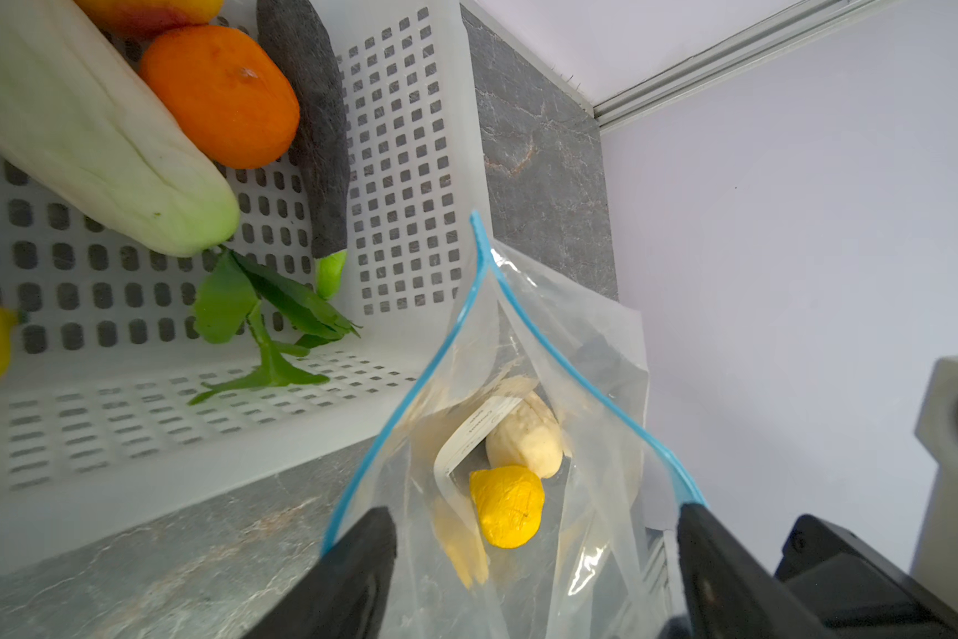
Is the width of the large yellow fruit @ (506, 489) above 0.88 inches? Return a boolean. True
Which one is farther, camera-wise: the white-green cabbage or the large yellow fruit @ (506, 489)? The large yellow fruit.
